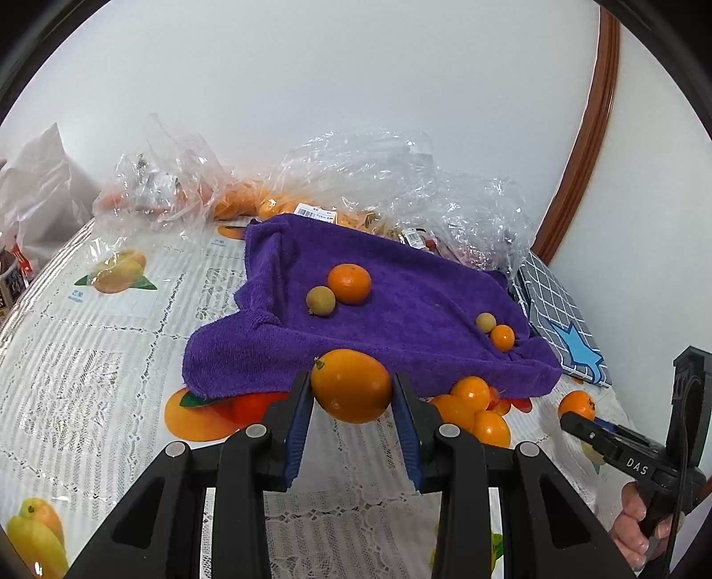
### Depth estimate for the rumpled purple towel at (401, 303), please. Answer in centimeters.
That's 29.6 centimeters.

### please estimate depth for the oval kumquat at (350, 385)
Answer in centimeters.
The depth is 10.6 centimeters.

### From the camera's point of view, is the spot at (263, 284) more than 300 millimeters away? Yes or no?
no

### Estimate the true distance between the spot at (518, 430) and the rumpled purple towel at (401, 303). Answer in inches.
They're about 7.2 inches apart.

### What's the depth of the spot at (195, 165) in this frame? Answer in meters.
Around 0.251 meters.

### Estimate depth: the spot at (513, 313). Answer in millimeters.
That's 337 millimeters.

